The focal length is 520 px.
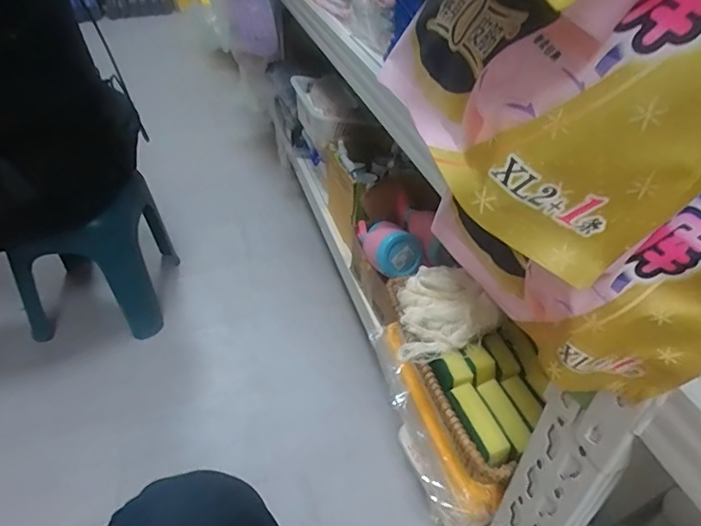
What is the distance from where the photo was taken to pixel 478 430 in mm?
618

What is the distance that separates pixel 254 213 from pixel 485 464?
1122 mm

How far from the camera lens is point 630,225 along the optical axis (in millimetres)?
212

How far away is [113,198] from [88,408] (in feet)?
1.405

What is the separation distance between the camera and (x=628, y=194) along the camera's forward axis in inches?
8.11

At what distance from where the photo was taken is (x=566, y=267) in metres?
0.228

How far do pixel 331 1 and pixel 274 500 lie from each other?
3.112ft

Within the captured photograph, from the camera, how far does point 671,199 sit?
0.201 metres

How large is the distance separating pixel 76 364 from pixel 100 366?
0.056m

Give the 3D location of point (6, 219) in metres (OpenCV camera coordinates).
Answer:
(-0.663, -0.084, 0.964)

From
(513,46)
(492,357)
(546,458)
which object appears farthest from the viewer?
(492,357)

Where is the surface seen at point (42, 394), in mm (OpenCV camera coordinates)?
(-627, 268, 1023)

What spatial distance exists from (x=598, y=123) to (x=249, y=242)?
130.9 cm

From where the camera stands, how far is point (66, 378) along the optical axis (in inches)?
41.19

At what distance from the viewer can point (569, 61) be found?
20.3cm

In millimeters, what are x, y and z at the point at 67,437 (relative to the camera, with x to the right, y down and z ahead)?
(-541, 334, 964)

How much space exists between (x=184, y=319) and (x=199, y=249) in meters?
0.244

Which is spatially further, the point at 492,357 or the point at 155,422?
the point at 155,422

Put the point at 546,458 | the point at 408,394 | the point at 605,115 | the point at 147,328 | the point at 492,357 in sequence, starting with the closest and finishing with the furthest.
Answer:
the point at 605,115 → the point at 546,458 → the point at 492,357 → the point at 408,394 → the point at 147,328

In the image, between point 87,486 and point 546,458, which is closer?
point 546,458

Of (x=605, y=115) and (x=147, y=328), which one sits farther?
(x=147, y=328)

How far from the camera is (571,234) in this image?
0.223m

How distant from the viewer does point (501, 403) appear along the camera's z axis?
0.651m
